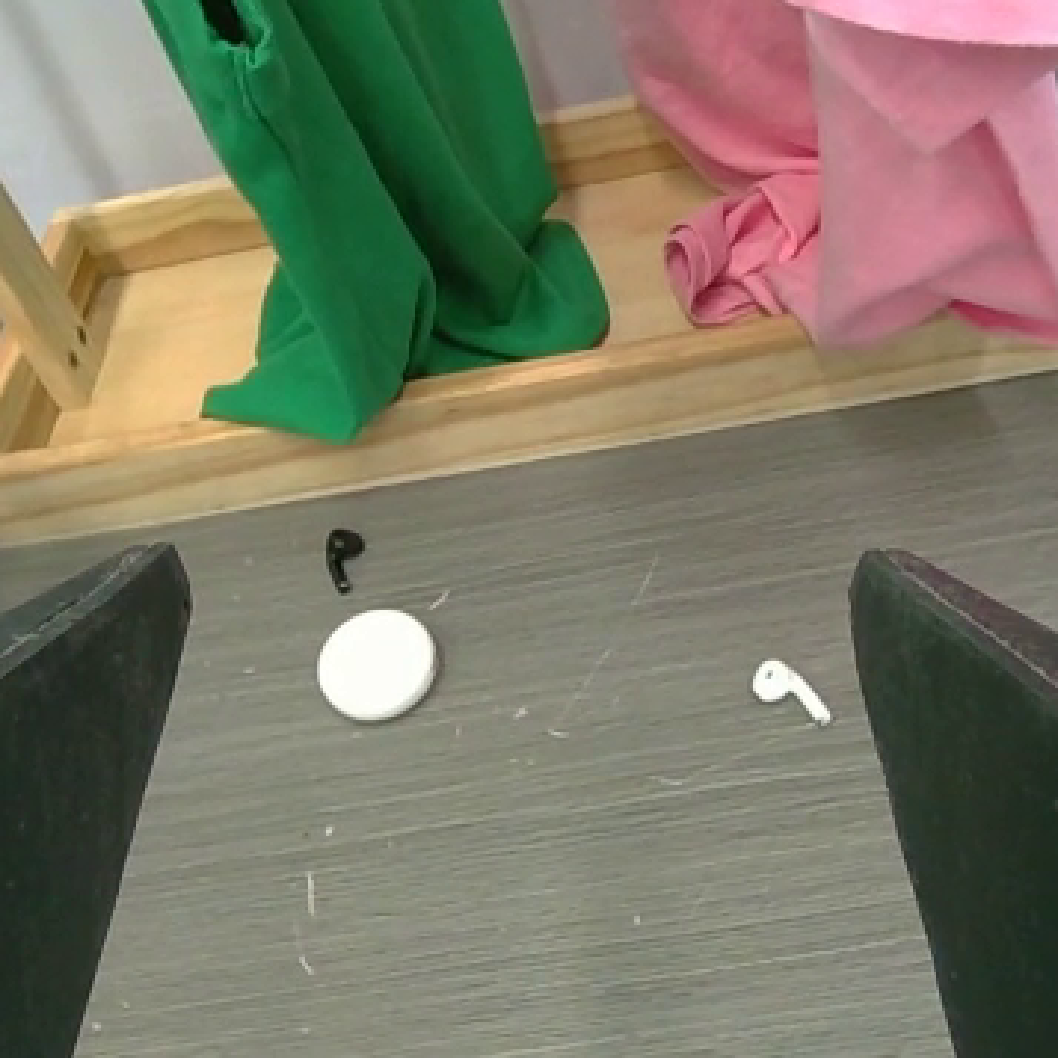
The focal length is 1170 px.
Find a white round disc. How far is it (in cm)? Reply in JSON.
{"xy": [377, 665], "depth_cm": 48.0}
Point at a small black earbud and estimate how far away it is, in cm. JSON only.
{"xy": [345, 546], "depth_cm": 54.2}
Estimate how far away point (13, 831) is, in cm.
10.4
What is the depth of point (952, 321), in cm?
52.0
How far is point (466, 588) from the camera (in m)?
0.518
